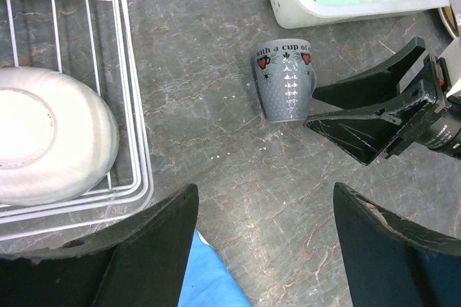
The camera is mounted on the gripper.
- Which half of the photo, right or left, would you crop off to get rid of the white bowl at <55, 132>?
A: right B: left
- B
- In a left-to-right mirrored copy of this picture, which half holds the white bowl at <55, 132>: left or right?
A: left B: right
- B
